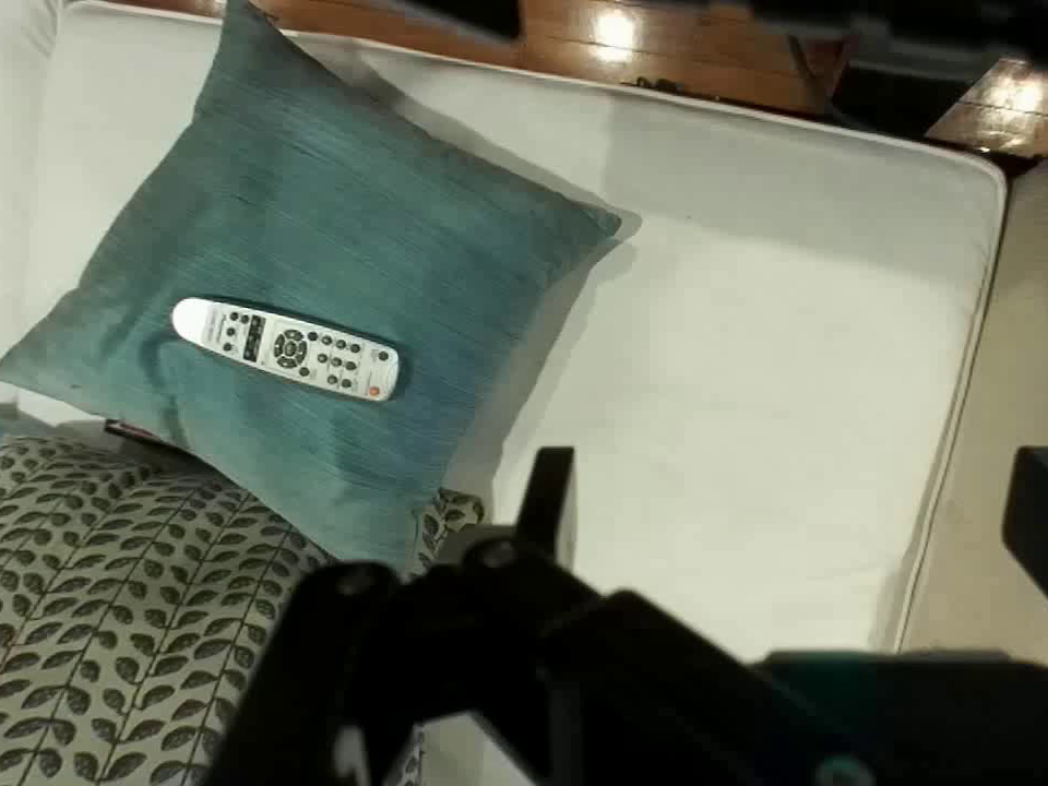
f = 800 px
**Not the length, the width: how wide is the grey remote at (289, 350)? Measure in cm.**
About 4.5 centimeters.

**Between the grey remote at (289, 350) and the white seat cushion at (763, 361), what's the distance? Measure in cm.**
About 39.0 centimeters.

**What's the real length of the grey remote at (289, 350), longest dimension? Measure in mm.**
About 170 millimeters.

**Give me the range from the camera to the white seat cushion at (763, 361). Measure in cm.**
About 71.6 centimeters.

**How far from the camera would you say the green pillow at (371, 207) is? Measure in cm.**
About 61.6 centimeters.

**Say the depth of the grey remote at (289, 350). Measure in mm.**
About 600 millimeters.

